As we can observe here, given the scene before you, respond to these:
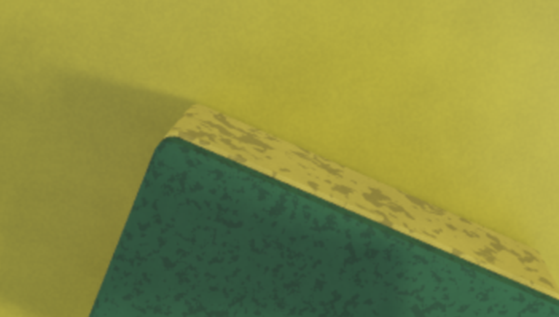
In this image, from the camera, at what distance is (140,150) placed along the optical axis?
18.6 cm

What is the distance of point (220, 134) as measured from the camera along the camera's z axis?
6.55 inches

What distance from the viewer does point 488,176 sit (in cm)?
18.1

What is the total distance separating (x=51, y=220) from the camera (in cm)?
19.3
